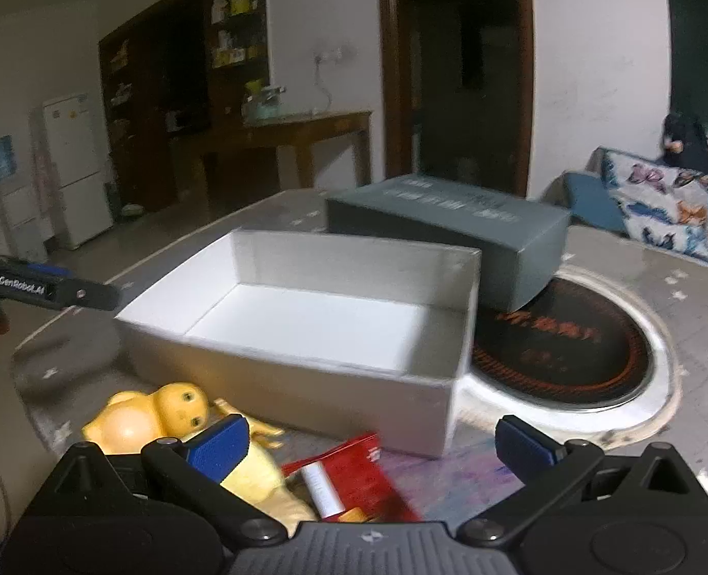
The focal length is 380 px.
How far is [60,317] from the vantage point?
1.406 ft

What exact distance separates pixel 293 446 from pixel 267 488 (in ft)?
0.187

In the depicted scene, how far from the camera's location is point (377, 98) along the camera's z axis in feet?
7.006

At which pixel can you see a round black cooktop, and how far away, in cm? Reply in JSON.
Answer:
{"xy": [566, 340], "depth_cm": 32.9}

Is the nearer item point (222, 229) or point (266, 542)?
point (266, 542)

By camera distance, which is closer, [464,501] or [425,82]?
[464,501]

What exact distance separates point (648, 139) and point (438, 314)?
2.069 m

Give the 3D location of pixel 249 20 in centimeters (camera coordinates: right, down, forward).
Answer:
(-80.5, -204.5, 228.6)

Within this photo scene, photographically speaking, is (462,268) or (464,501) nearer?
(464,501)

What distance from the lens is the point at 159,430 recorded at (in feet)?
0.741

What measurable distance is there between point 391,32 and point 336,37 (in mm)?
358

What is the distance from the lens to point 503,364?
12.06 inches

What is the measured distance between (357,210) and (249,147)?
1.497 m

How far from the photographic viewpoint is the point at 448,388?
19.2 centimetres

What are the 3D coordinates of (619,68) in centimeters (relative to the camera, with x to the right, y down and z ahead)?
(136.9, -122.0, 140.5)

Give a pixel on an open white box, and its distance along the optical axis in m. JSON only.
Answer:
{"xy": [319, 324], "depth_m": 0.365}

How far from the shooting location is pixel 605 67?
144.5 cm

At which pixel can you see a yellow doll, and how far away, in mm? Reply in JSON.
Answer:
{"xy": [151, 417], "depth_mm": 224}

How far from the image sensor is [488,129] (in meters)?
3.142

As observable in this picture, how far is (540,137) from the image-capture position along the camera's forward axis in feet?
5.956

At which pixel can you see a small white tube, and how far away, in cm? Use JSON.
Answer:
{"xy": [322, 488], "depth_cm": 18.3}

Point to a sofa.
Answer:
(694, 216)

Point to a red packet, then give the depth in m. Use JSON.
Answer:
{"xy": [360, 477], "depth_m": 0.190}
